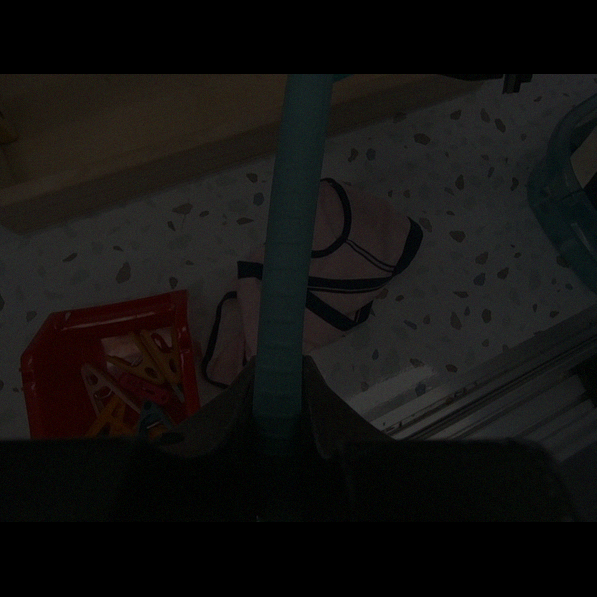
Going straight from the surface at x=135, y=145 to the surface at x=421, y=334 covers 0.366 metres.
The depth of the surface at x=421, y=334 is 0.394 metres.
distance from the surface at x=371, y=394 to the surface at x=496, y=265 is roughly 0.214 metres
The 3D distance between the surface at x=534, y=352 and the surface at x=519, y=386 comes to 0.044 metres.
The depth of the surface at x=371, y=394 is 0.375 metres.
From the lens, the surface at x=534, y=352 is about 0.410 metres away.
